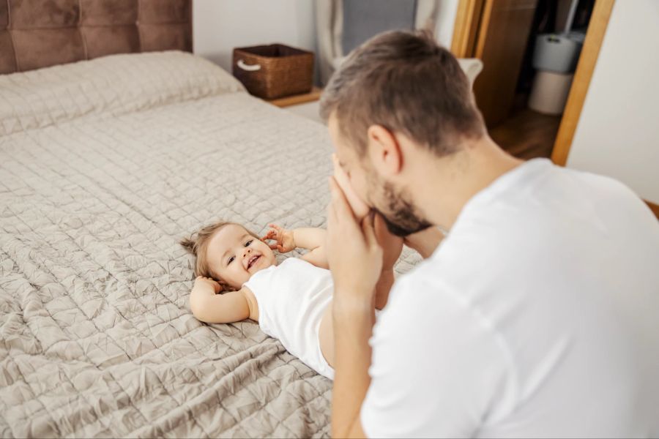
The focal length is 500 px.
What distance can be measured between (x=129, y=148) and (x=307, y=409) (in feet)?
4.86

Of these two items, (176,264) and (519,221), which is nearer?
(519,221)

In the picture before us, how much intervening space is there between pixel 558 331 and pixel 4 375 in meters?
1.04

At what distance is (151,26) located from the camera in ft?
8.84

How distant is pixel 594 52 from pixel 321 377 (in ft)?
8.42

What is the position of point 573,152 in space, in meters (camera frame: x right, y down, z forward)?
(1.48, -0.41, 3.02)

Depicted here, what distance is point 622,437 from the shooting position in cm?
68

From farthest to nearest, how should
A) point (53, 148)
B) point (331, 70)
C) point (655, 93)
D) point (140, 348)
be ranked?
point (331, 70) → point (655, 93) → point (53, 148) → point (140, 348)

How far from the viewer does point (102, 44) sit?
2.56m

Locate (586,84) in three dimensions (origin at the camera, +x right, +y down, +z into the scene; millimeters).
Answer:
(1461, -769, 2830)

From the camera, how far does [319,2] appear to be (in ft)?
10.9

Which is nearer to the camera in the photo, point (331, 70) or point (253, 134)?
point (253, 134)

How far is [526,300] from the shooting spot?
0.58 meters

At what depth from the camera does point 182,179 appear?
6.12ft

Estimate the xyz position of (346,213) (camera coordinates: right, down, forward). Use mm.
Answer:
(30, -11, 873)

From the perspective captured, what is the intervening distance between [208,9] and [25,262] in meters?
2.14

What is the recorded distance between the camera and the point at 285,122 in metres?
2.46

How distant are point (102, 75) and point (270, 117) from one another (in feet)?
2.68

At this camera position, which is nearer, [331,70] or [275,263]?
[275,263]

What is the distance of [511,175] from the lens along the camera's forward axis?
2.20 ft

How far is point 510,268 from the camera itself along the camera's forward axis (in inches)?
23.1

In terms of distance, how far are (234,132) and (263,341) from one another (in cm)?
135

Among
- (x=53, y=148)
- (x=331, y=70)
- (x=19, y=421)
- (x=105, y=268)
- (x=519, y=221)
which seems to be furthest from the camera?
(x=331, y=70)
